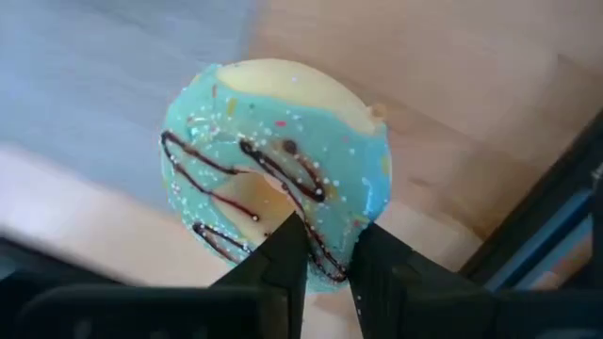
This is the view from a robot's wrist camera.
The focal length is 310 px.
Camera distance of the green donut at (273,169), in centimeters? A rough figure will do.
8 cm.
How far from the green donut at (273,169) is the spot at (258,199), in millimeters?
25 mm.
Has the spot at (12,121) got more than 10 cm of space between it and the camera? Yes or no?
Yes.
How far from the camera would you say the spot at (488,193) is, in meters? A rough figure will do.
0.17 m.
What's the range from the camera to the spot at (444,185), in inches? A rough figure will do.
7 in.
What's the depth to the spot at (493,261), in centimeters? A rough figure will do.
16 cm.
